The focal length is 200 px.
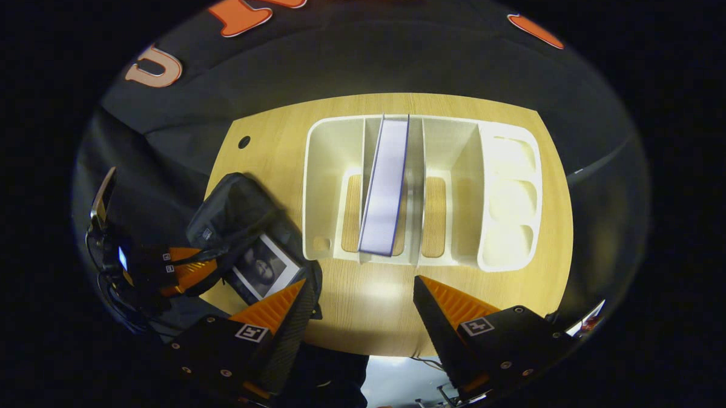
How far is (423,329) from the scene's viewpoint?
0.310 metres

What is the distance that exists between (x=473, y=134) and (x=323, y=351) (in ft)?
1.917

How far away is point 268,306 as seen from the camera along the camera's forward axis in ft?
0.319

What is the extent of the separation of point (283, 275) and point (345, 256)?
14.0cm

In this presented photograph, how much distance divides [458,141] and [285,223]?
39.6 centimetres

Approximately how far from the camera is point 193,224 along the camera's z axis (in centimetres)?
40.4

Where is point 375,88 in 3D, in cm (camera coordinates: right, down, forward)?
(3.8, -37.3, 46.4)

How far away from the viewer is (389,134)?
178 millimetres

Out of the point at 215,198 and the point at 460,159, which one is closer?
the point at 460,159

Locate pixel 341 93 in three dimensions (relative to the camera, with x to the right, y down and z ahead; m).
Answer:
(-0.060, -0.378, 0.496)

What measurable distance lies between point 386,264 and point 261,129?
1.987 ft

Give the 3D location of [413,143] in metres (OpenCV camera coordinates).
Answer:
(0.083, -0.112, 0.297)

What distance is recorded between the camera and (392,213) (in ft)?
0.528

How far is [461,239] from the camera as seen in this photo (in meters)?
0.296

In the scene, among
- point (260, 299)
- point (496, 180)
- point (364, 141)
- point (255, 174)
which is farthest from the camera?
point (255, 174)

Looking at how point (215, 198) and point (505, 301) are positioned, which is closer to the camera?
point (505, 301)

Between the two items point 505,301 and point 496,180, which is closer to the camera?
point 496,180

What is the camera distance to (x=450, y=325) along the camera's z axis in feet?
0.243

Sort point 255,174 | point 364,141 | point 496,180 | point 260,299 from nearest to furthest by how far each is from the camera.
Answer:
point 496,180 < point 364,141 < point 260,299 < point 255,174

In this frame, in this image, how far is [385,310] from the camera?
1.110ft

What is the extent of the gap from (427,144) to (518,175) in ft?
0.522

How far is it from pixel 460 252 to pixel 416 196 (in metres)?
0.153

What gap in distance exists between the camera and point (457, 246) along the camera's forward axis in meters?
0.319
